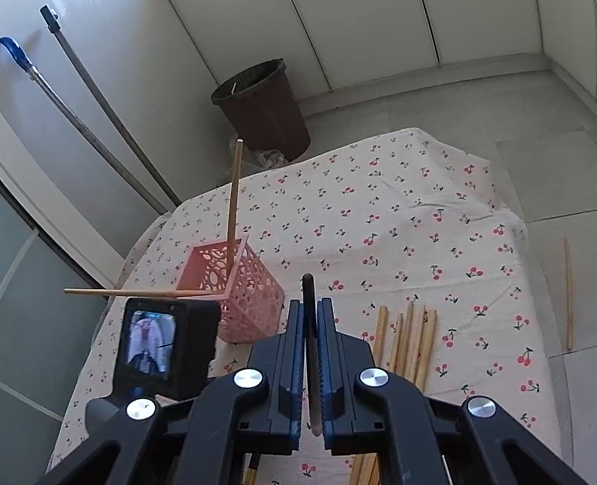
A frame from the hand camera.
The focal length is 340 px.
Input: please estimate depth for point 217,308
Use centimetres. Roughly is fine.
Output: Point 217,308 sits about 22 cm away.
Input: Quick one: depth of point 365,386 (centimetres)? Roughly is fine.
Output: 8 cm, roughly.
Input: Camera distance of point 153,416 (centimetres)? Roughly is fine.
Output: That's 6 cm.
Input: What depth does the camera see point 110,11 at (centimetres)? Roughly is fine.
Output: 71 cm.
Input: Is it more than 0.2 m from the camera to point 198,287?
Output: Yes.
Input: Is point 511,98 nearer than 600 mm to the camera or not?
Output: No.
